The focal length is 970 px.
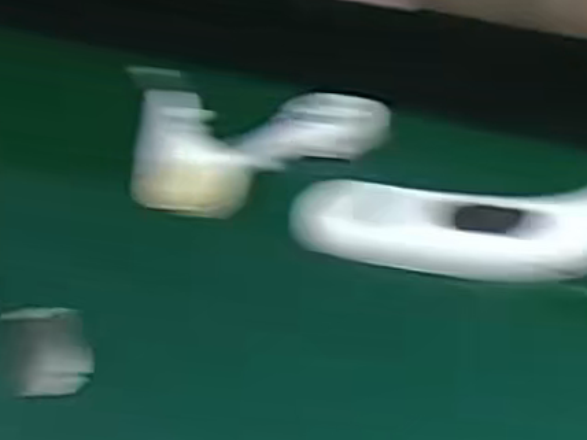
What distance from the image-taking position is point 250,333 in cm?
54.1

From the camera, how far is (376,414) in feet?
2.014

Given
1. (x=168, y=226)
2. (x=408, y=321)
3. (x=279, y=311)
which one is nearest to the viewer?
(x=168, y=226)

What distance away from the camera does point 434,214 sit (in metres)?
0.530

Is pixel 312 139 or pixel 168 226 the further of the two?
pixel 312 139

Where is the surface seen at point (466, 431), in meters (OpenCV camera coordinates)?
(0.119, 0.146, 0.657)

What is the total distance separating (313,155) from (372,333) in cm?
12.0

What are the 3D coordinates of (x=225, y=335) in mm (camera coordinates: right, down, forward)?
(-34, 60, 527)

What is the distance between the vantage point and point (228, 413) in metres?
0.521

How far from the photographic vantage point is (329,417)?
1.927 ft

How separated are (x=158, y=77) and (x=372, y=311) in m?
0.206

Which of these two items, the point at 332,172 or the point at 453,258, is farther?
the point at 332,172

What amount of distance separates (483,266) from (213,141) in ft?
0.656

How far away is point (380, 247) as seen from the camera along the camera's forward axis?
0.527 m

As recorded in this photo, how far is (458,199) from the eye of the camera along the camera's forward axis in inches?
20.90

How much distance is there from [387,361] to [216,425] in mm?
153

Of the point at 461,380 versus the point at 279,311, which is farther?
the point at 461,380

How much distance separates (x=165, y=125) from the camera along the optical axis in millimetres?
631

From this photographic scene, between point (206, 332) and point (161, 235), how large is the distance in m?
0.056

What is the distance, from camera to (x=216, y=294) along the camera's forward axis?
0.526 m

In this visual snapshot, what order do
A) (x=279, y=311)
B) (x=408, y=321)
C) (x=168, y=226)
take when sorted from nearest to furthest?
(x=168, y=226)
(x=279, y=311)
(x=408, y=321)

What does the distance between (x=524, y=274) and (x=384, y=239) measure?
0.079 m

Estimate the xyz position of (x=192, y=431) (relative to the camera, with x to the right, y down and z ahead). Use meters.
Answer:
(-0.047, 0.104, 0.499)
